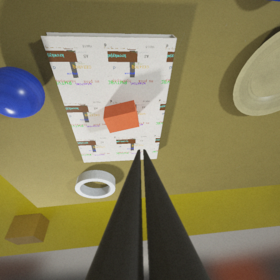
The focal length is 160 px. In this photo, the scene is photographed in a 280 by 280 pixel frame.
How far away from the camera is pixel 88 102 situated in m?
0.236

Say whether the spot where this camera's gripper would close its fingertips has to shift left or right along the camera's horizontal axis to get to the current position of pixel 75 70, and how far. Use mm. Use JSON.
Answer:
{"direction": "left", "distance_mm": 84}

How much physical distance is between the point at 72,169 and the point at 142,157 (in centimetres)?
17.2

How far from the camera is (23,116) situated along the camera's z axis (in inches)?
7.98

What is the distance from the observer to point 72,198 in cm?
47.1

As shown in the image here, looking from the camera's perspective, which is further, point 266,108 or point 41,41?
point 266,108

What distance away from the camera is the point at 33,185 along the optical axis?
0.406m

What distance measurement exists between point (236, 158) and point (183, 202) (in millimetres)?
2462

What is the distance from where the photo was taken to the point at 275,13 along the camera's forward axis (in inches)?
7.75

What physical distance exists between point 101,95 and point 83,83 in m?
0.028

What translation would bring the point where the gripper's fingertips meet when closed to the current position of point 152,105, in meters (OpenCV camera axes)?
(0.019, -0.062, 0.135)

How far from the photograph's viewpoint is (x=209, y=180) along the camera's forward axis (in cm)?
47.2

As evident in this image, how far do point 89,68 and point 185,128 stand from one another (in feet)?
0.671

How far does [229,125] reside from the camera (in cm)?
32.2

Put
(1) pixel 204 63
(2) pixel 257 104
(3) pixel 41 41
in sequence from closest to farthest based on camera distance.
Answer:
(3) pixel 41 41 < (1) pixel 204 63 < (2) pixel 257 104

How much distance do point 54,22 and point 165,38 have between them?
129mm

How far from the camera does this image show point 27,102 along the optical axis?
0.626 ft

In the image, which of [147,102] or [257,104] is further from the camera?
[257,104]

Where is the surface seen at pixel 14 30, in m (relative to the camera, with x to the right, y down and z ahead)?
(-0.146, -0.127, 0.185)

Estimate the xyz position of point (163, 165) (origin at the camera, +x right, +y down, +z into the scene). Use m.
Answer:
(0.058, 0.064, 0.398)

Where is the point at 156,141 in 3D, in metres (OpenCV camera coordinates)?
(0.032, 0.003, 0.308)

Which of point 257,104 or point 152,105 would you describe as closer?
point 152,105

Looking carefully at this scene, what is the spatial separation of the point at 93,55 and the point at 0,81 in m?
0.105

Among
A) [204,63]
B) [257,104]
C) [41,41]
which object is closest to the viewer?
[41,41]

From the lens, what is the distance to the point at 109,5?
0.582ft

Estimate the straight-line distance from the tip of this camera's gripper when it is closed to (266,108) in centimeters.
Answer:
28.8
